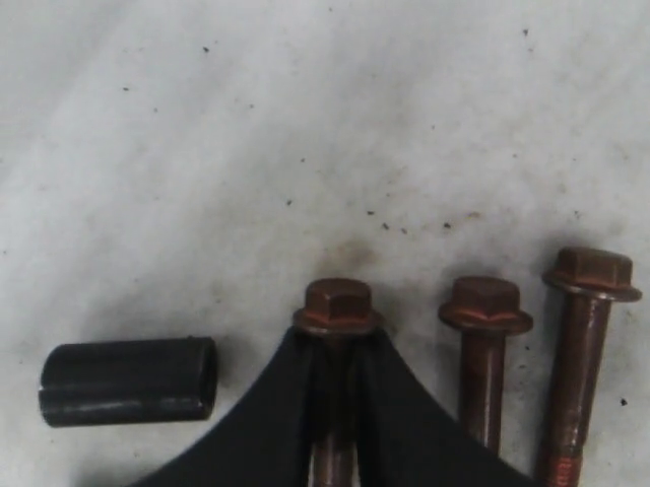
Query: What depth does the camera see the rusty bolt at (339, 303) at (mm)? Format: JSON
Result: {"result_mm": 105}
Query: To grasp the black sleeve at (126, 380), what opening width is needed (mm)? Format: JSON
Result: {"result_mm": 17}
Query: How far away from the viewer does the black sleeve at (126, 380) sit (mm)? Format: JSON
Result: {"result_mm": 106}
